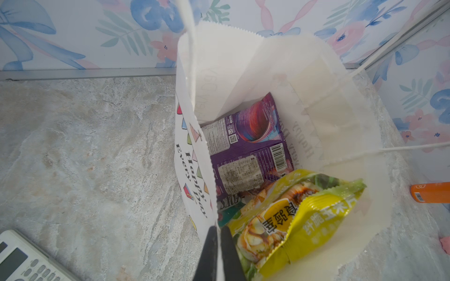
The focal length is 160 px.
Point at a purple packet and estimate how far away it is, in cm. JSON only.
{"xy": [247, 147], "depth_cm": 22.5}
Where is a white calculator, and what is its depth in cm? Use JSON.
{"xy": [44, 267], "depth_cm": 23.9}
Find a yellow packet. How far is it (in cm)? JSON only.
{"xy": [289, 220], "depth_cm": 12.2}
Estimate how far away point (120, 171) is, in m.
0.317
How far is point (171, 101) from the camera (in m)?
0.390
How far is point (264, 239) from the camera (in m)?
0.118
